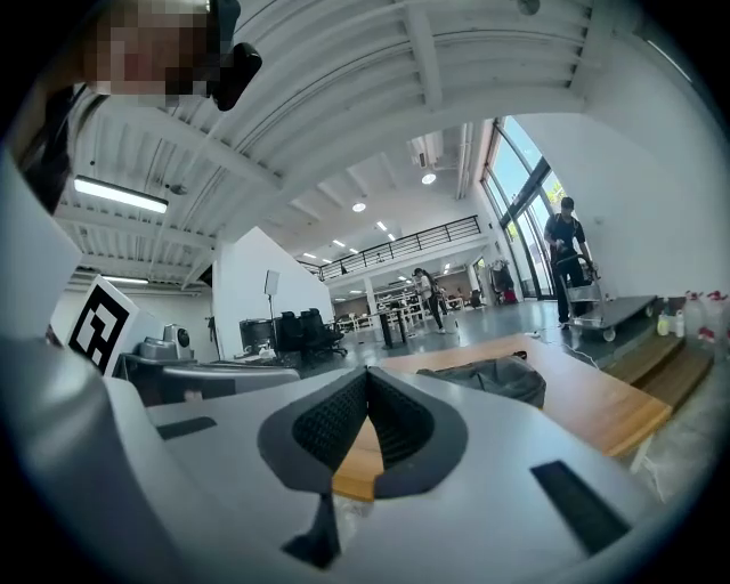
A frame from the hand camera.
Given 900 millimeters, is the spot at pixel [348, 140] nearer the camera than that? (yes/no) No
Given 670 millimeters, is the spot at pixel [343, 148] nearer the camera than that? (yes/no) No
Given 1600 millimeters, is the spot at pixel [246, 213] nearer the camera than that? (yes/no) No
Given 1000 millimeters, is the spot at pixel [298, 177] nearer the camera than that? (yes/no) No
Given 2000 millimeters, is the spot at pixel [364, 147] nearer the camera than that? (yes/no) Yes
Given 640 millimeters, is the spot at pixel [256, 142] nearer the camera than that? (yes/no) No
